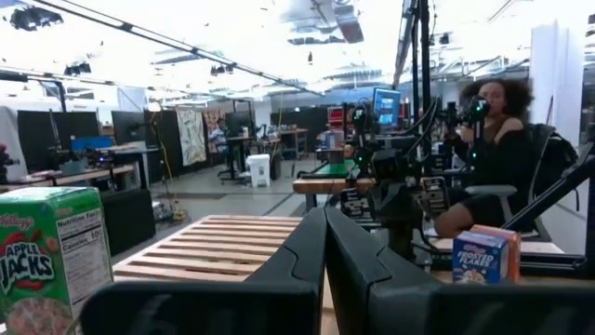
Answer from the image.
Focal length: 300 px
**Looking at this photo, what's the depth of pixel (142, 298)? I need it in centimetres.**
3.5 centimetres

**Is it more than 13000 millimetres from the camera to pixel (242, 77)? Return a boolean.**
false

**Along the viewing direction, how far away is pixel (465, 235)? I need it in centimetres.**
51.6 centimetres

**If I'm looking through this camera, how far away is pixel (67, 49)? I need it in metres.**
4.304 metres

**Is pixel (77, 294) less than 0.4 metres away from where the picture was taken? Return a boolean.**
true

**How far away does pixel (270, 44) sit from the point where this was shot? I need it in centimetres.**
533.3 centimetres

